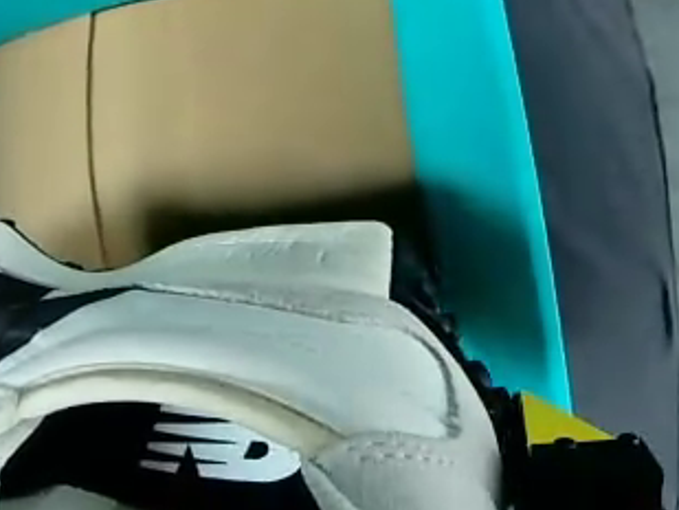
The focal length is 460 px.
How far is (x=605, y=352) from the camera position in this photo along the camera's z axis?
1.008 feet

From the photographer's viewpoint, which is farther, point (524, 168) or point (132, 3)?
point (132, 3)

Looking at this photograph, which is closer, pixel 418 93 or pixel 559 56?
pixel 418 93

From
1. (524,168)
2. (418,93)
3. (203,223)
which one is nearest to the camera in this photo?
(524,168)

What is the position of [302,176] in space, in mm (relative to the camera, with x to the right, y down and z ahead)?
(-24, -46, 278)

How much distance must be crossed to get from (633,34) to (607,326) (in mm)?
249

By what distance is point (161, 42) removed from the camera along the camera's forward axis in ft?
0.863

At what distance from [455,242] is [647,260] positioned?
0.627 ft

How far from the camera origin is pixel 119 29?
25.9 centimetres

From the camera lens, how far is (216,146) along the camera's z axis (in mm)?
272

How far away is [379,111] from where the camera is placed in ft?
0.913

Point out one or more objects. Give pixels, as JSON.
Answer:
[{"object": "white shoe", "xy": [192, 409]}]

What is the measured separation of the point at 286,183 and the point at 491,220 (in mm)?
135

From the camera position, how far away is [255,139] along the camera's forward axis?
0.273 metres

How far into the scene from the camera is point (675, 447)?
0.322 m

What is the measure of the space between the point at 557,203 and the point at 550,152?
0.121 feet

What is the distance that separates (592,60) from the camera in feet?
0.961

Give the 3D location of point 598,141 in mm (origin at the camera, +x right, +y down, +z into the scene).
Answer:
(190, -85, 297)
